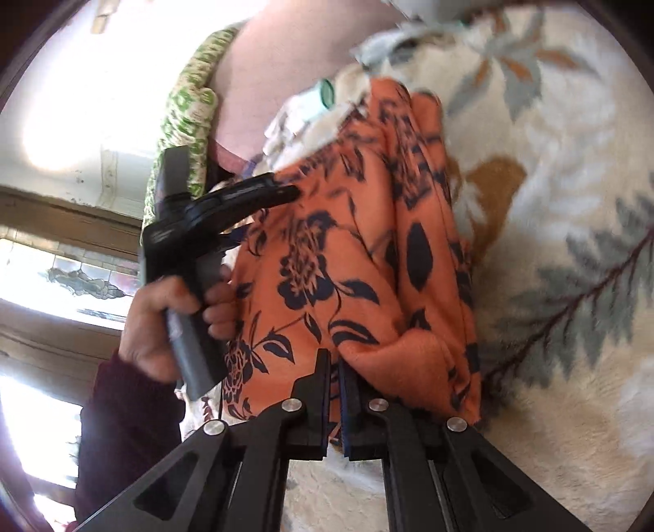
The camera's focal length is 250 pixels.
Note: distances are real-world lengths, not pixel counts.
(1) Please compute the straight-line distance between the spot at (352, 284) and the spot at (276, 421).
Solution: roughly 0.064 meters
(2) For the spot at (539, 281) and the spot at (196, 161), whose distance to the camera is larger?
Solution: the spot at (196, 161)
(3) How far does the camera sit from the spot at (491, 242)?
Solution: roughly 0.108 meters
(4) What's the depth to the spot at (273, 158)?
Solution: roughly 0.372 meters
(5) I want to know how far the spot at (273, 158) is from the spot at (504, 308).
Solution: roughly 0.397 meters
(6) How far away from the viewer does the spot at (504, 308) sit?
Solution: roughly 0.098 meters
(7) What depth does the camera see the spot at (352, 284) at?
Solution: roughly 0.108 meters
